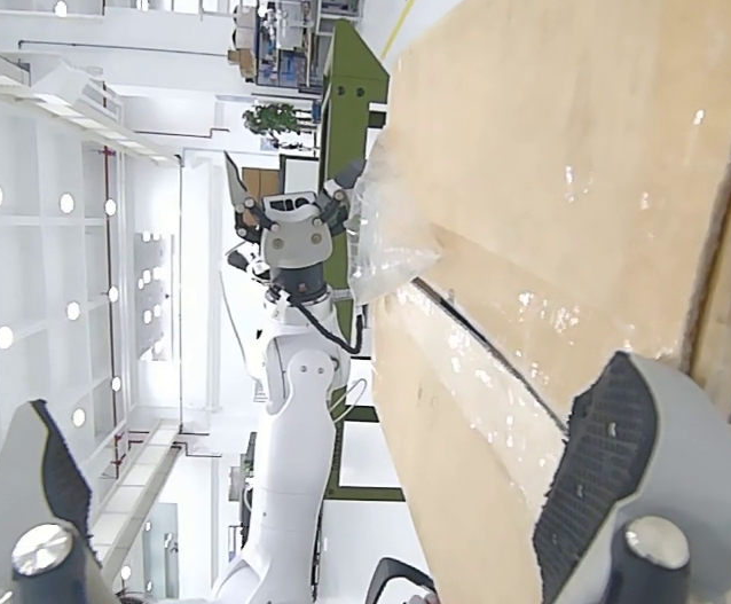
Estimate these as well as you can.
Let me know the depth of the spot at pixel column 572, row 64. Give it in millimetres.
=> It's about 130 mm away.
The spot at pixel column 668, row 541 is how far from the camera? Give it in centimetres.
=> That's 6.9 cm.
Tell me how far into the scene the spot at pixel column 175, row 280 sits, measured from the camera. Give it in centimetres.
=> Its depth is about 678.9 cm.
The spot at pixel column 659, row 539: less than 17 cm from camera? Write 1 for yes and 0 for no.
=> 1
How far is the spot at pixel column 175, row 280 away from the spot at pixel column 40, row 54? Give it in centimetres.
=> It comes to 266.2 cm.
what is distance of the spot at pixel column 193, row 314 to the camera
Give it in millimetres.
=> Roughly 6690 mm.
